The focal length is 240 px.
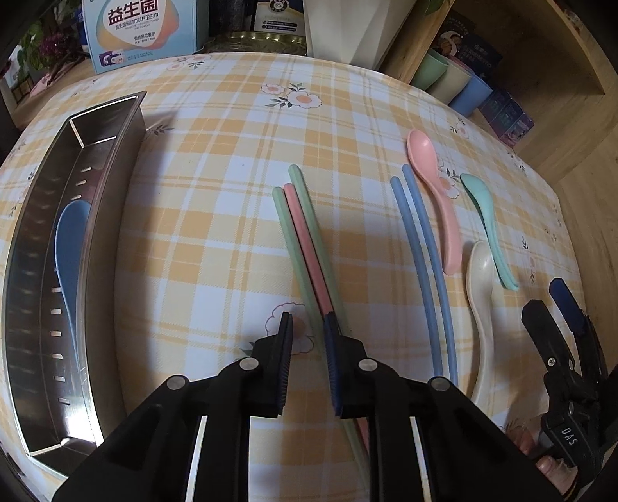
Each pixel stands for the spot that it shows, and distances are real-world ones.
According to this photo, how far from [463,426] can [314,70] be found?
1.213 ft

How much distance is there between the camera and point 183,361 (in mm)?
111

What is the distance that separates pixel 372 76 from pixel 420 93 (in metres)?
0.09

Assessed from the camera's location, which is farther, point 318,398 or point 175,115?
point 175,115

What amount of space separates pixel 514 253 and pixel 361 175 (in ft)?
0.70

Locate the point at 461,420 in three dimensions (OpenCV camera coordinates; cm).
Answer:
(4.7, 5.2, 4.9)

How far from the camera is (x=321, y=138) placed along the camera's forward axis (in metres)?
0.20

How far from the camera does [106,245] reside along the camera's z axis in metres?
0.11

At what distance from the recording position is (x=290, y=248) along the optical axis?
0.498ft

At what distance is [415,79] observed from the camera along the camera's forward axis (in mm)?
300

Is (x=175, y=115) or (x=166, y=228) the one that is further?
(x=175, y=115)

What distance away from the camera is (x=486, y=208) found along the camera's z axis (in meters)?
0.21

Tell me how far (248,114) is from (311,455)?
0.27 metres

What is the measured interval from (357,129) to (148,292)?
231 millimetres

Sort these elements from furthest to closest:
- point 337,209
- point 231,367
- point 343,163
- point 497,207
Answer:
point 497,207, point 343,163, point 337,209, point 231,367

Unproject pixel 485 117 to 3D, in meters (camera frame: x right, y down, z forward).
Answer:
(0.495, -0.378, 0.461)

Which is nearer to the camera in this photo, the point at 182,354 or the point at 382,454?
the point at 382,454

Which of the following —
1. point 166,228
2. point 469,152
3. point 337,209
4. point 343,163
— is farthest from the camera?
point 469,152

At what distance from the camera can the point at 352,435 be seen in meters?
0.11

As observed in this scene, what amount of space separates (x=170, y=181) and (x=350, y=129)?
0.17 metres

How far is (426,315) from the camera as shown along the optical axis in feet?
0.50

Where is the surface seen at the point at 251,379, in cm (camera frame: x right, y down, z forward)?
(-1.9, 4.1, 6.9)

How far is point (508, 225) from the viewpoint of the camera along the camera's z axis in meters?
0.23
